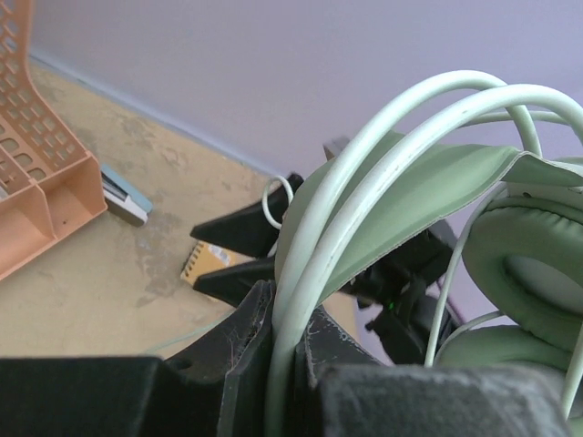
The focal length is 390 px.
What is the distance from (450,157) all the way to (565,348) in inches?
6.34

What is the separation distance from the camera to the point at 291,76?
0.690m

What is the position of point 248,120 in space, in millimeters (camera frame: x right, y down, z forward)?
(-85, -194, 781)

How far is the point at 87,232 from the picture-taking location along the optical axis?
21.85 inches

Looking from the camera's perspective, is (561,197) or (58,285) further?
(58,285)

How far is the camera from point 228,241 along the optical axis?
1.317 ft

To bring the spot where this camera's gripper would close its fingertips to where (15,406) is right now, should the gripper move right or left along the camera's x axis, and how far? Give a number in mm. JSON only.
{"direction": "left", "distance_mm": 20}

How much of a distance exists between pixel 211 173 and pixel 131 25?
0.961 feet

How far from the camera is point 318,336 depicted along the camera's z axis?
92mm

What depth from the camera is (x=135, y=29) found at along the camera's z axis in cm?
58.2

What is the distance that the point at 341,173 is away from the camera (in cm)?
9.6

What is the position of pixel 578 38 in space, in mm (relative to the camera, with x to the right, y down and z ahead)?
(510, -319, 667)

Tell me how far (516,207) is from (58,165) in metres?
0.549

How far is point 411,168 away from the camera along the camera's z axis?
0.107 meters

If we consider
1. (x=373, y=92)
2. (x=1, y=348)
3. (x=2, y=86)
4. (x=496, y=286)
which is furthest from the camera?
(x=373, y=92)

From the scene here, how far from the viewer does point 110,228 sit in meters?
0.583

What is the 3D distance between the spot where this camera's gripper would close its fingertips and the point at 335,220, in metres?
0.063

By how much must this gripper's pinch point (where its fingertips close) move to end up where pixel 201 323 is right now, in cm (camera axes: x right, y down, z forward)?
(-14.4, 14.4, 49.2)

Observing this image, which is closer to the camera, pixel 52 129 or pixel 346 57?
pixel 52 129

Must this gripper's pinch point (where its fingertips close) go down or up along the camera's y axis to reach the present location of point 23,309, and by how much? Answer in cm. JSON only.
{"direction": "down", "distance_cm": 7.9}

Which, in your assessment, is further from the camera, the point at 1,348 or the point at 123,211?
the point at 123,211

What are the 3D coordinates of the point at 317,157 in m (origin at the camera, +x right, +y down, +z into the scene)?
(0.061, -0.143, 0.910)

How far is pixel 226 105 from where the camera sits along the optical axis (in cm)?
73.5

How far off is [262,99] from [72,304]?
0.461m

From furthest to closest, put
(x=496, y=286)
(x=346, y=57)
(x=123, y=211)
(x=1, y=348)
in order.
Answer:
(x=346, y=57) → (x=123, y=211) → (x=1, y=348) → (x=496, y=286)

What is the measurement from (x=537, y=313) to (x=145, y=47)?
626mm

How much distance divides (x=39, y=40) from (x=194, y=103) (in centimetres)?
24.2
